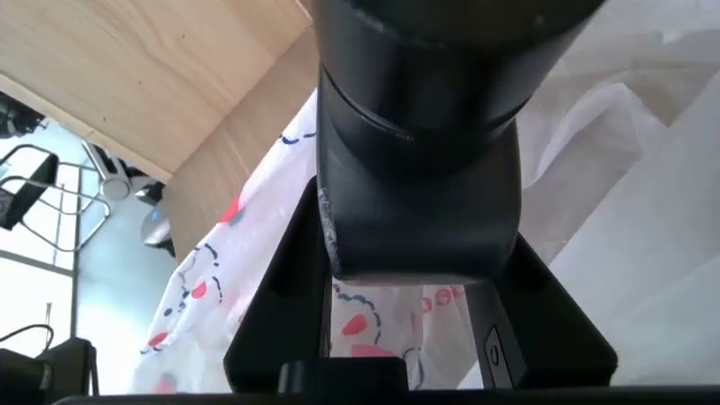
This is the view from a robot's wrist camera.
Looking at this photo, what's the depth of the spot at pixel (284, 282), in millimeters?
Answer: ~84mm
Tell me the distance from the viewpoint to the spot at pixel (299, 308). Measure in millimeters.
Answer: ~78mm
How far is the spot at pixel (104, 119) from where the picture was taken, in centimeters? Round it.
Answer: ~48cm
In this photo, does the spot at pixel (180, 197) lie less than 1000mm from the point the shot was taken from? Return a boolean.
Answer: True
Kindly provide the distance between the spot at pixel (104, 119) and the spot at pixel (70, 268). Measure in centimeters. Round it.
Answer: ~239cm
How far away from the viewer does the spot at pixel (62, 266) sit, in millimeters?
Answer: ~2270mm
